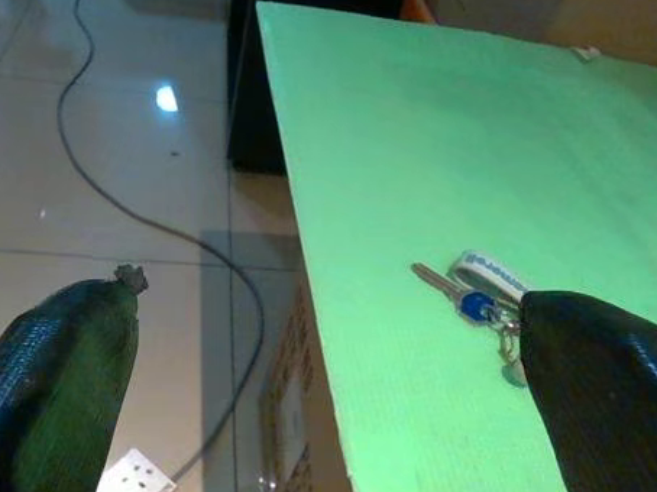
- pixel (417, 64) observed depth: 48.1 cm.
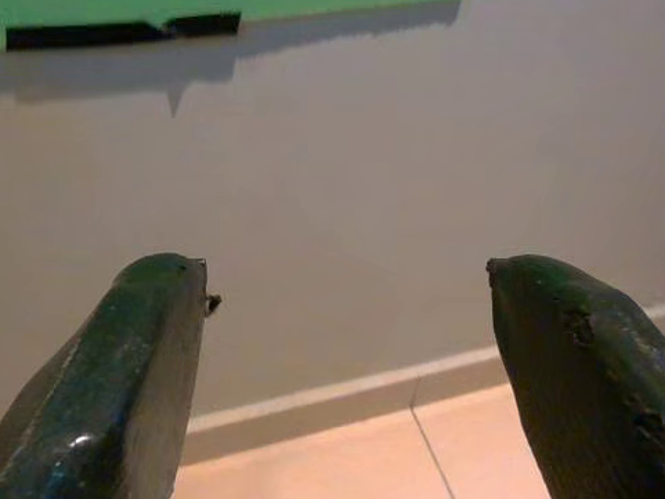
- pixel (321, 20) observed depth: 42.9 cm.
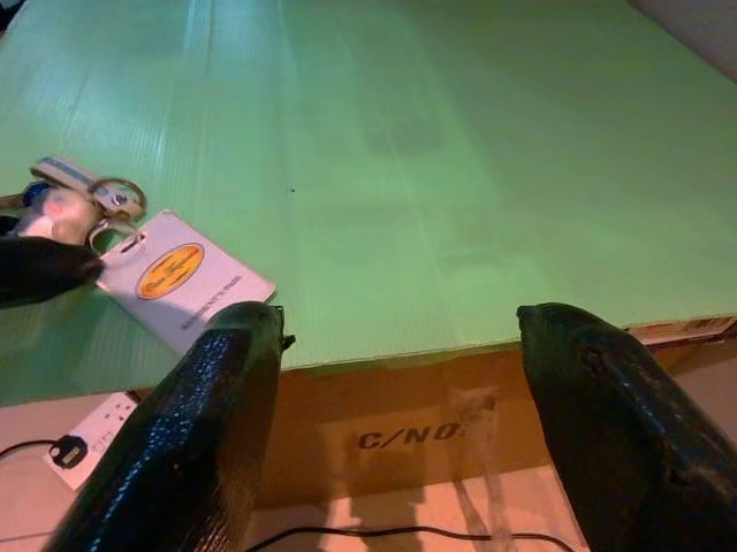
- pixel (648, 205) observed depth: 27.7 cm.
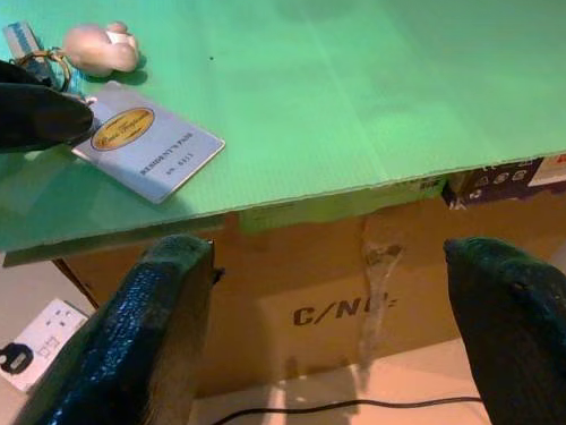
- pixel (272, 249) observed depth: 37.2 cm.
